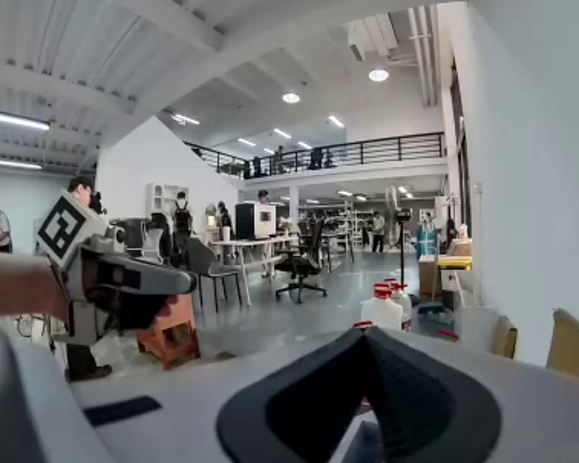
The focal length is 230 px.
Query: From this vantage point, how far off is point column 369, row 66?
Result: About 5.07 m.
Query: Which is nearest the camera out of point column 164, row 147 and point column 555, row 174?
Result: Point column 555, row 174.
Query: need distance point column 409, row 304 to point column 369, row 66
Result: About 6.29 m.
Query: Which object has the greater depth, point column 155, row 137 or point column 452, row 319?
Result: Point column 155, row 137.
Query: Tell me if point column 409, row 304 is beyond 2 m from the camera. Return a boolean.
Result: False
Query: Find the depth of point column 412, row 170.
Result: About 5.64 m.
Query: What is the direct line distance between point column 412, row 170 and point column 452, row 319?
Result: About 5.05 m.
